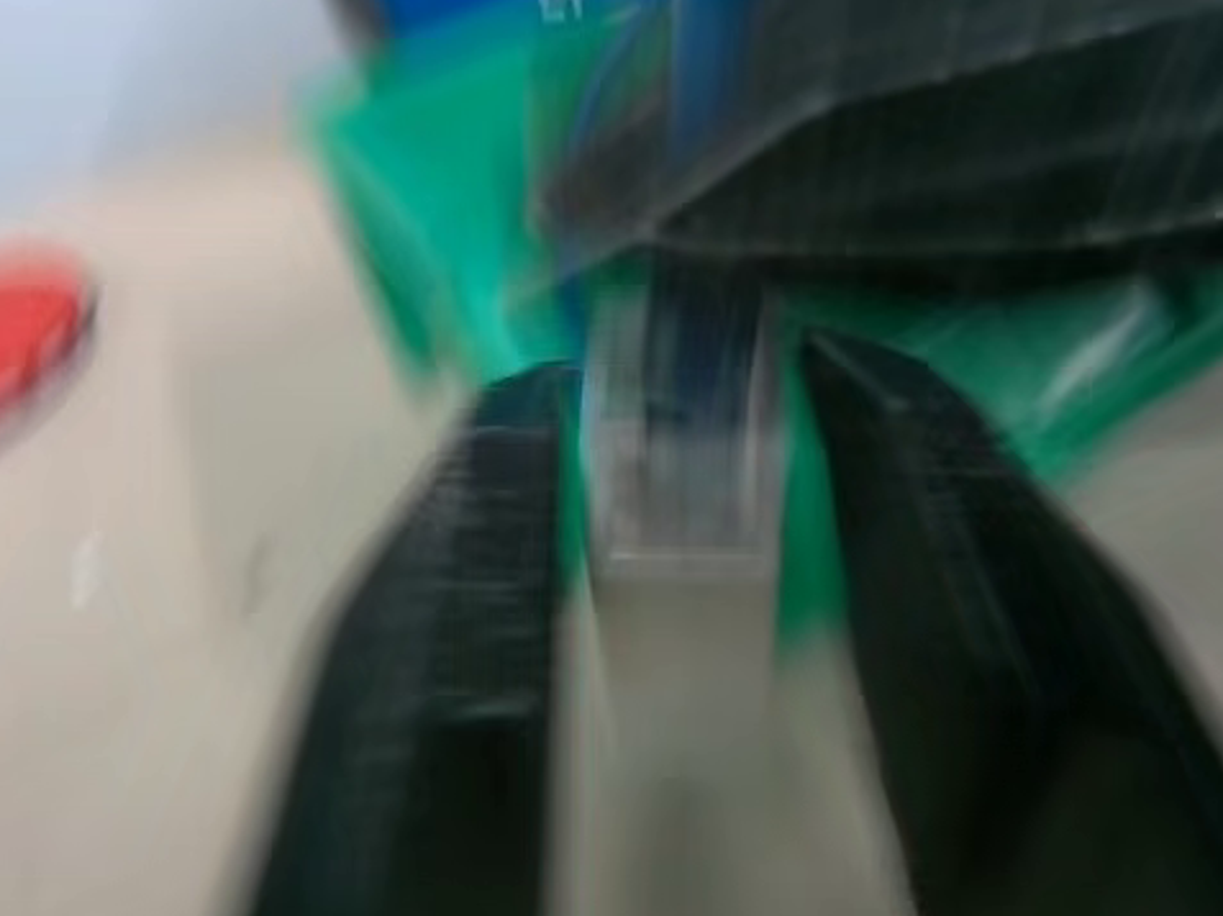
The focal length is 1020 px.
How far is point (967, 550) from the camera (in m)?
0.063
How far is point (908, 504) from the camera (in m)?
0.067
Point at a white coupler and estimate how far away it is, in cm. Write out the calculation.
Position in the image: (670, 440)
Edges: (583, 418), (783, 415)
Span in pixels = √((783 - 583)² + (418 - 415)²) = 200 px
True span ≈ 1.7 cm
Distance from the camera = focal length × true span / span in pixels = 1020 × 1.7 / 200 = 8.7 cm
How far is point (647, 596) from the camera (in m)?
0.094
